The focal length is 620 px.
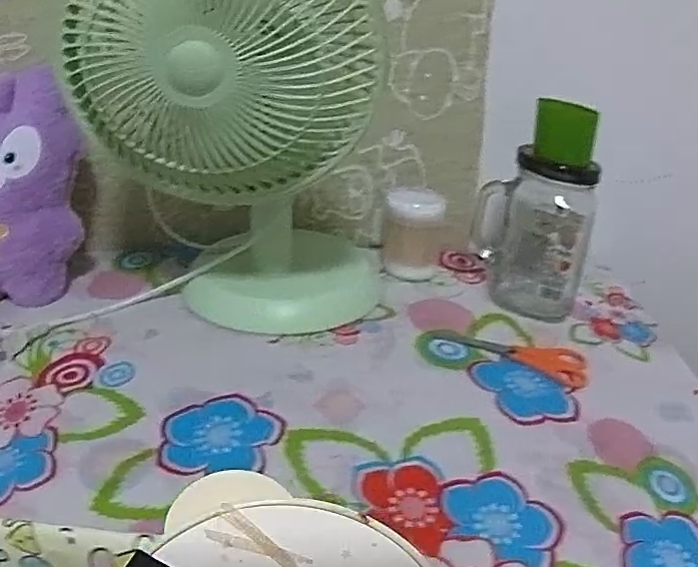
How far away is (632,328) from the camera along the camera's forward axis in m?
0.539

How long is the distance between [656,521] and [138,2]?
0.437 meters

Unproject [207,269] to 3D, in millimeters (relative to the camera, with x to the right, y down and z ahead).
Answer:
(-119, -14, 523)

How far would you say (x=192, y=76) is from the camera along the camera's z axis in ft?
1.133

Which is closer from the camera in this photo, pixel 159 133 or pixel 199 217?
pixel 159 133

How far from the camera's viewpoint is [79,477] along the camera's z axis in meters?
0.324

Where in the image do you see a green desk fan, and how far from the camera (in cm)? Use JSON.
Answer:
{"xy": [231, 105], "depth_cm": 35.8}

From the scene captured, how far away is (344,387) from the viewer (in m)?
0.420

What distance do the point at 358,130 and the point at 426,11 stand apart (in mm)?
236

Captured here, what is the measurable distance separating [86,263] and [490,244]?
410 mm

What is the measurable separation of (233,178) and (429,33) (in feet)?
0.903

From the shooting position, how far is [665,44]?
562mm

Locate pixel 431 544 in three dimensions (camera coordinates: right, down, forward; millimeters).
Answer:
(46, 134, 301)

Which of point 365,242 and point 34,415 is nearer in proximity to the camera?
point 34,415

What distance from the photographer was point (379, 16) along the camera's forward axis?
34.8 centimetres

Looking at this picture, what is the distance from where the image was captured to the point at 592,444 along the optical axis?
385 millimetres

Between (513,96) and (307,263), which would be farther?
(513,96)

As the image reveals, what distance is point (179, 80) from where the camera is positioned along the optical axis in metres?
0.348
